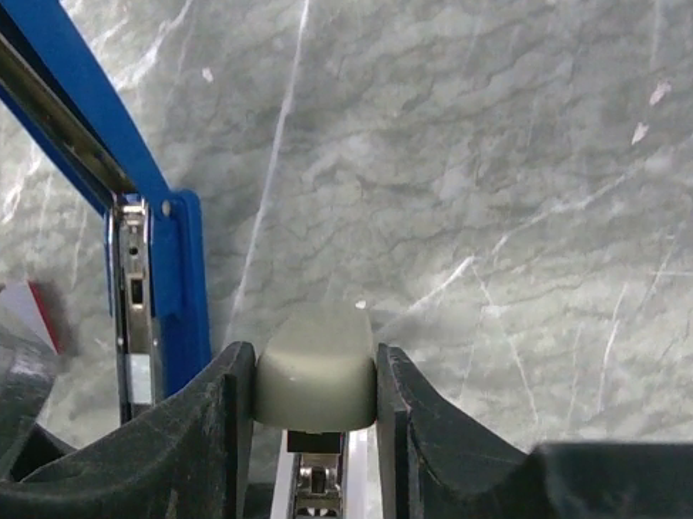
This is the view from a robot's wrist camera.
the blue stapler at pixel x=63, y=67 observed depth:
170 mm
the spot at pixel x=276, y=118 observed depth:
241 mm
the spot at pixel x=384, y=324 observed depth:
243 mm
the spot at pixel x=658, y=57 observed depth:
214 mm
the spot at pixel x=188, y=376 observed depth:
252 mm
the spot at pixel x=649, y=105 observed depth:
216 mm
